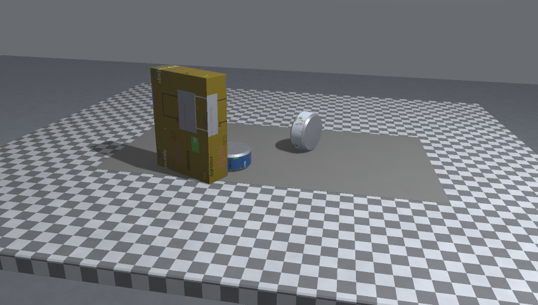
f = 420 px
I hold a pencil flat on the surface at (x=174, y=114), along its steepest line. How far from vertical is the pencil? 0 degrees
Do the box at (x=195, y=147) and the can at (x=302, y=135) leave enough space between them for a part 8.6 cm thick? yes
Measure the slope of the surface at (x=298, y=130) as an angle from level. 73 degrees
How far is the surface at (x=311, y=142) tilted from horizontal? 90 degrees
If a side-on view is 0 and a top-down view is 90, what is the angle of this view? 21 degrees
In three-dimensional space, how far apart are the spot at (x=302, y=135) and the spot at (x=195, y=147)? 24.4 cm
